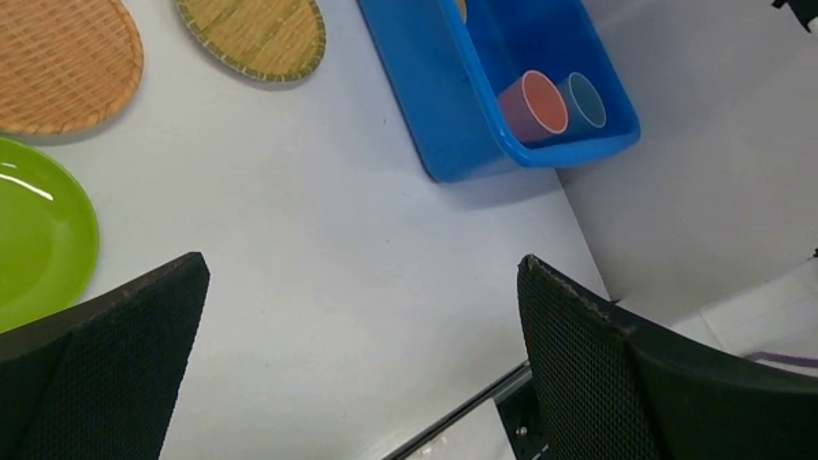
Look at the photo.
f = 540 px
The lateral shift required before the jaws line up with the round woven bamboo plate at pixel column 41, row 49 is 0.267 m to the left.
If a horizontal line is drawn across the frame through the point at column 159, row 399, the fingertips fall above it.
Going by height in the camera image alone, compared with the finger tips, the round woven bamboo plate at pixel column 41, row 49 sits higher.
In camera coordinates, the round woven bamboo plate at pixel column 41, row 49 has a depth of 0.425 m.
